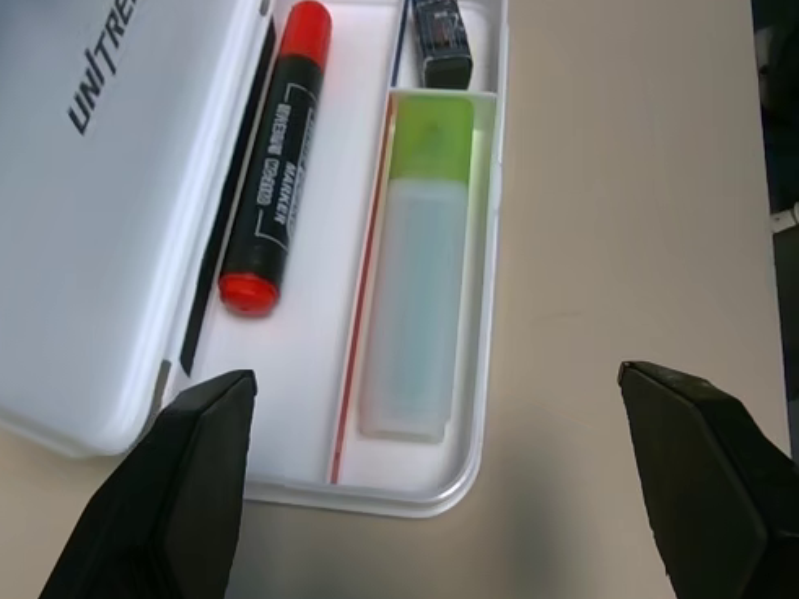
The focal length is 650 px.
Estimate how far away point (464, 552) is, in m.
0.165
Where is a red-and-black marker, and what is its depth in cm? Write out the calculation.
Location: (264, 225)
Endpoints: (253, 151), (305, 163)
Apparent size = sqrt((305 - 253)^2 + (163 - 151)^2) = 53 px
Actual size: about 1.6 cm
Depth = focal length * actual size / apparent size = 650 * 1.6 / 53 = 19.6 cm
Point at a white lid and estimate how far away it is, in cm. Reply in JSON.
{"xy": [36, 244], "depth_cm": 14.2}
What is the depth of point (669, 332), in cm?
18.8
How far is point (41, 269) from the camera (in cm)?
14.3
